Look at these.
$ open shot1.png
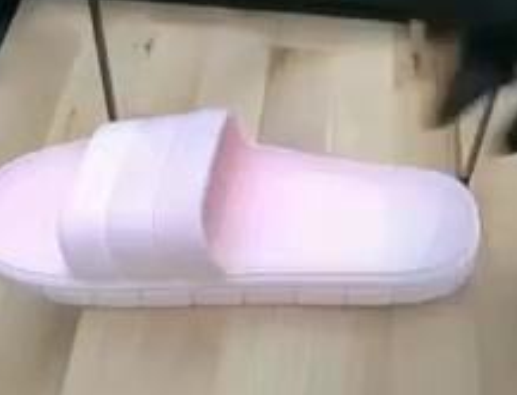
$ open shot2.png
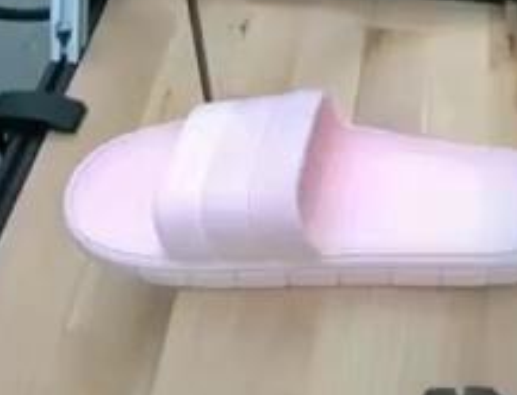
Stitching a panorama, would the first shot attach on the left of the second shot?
No.

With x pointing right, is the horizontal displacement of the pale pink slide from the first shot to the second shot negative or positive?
Positive.

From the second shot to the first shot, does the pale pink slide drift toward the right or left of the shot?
Left.

